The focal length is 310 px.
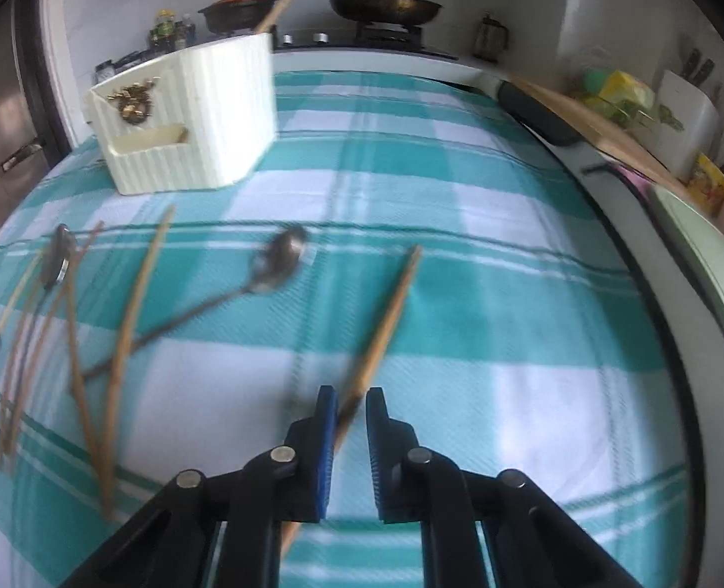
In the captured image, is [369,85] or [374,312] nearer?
[374,312]

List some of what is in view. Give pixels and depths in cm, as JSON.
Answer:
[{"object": "small spoon", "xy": [275, 263], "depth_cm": 16.5}, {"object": "checked tablecloth", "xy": [480, 278], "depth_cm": 18.1}, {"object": "bamboo chopstick", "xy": [385, 318], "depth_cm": 15.7}, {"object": "cream utensil holder", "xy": [190, 123], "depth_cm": 17.9}]

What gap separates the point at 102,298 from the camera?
0.155 meters

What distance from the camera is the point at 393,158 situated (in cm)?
27.1

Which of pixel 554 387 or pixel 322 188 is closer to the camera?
pixel 554 387

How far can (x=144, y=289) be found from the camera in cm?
16.1

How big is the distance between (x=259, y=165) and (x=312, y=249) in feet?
0.428

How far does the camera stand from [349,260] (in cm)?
18.4

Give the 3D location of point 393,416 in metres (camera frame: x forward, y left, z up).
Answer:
(0.126, -0.014, -0.053)

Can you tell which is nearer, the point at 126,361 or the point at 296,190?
the point at 126,361

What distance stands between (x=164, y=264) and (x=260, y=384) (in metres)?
0.114

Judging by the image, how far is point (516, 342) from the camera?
0.153 meters

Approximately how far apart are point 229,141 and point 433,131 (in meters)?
0.239

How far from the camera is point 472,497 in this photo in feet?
0.197

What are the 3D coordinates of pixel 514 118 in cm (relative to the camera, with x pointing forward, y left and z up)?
(42.3, -26.7, 30.8)

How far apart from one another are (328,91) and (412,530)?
21.78 inches

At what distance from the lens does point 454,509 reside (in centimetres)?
5.1

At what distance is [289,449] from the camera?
7.2 cm
